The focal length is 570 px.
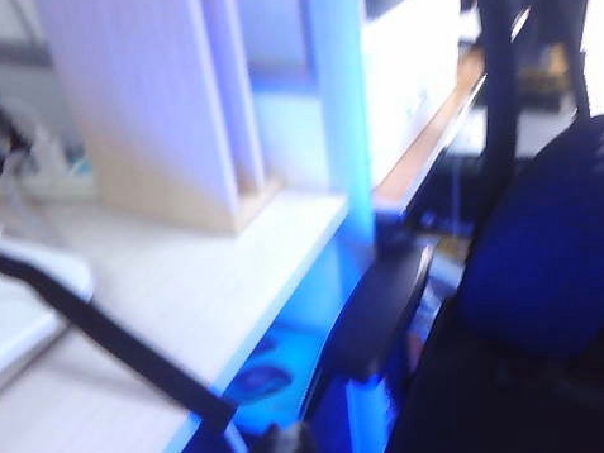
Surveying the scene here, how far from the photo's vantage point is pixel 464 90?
1091 millimetres

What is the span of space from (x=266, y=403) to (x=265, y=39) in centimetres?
48.7

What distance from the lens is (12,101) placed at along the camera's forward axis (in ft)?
2.774

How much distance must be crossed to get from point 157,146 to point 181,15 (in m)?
0.163

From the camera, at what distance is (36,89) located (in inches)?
33.78

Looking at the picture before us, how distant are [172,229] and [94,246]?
3.46 inches

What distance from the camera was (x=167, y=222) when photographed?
2.345ft

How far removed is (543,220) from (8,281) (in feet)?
1.994

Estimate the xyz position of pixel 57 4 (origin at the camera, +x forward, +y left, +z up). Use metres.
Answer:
(0.629, 0.259, 0.237)

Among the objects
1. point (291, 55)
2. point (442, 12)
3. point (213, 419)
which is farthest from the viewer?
point (442, 12)

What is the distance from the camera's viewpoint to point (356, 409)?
986 millimetres

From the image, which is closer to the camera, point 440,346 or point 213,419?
point 213,419

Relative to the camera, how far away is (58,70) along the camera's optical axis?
68.1cm

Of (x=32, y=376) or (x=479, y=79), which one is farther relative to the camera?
(x=479, y=79)

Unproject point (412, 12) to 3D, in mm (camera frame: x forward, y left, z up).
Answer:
(804, -157, 307)

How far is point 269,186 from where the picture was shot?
0.736 metres

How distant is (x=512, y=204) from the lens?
739 mm

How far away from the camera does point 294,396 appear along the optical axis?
823 millimetres

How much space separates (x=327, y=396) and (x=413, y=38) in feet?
1.801

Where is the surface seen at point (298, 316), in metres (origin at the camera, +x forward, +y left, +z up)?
(0.913, 0.006, -0.143)

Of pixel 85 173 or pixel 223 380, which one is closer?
pixel 223 380

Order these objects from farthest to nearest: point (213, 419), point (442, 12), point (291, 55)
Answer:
point (442, 12)
point (291, 55)
point (213, 419)
